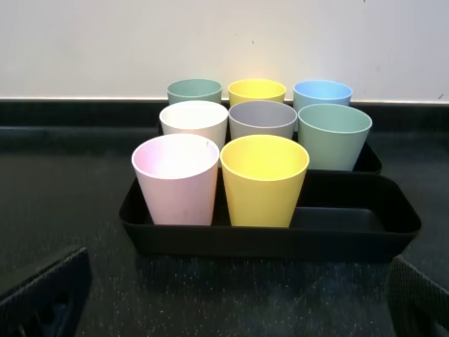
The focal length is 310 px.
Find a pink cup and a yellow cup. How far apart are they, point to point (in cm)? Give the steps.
Pink cup: pixel (176, 158), depth ≈ 30.5 cm
Yellow cup: pixel (263, 159), depth ≈ 30.9 cm
Gap in the image plane ≈ 8.6 cm
Depth gap = 30.9 - 30.5 = 0.4 cm
Total distance = √(gap in the image plane² + depth gap²) = √(8.6² + 0.4²) = 8.6 cm
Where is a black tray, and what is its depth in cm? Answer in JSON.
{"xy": [349, 198], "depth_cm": 33.9}
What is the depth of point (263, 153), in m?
0.308
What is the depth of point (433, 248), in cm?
29.8
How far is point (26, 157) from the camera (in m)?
0.449
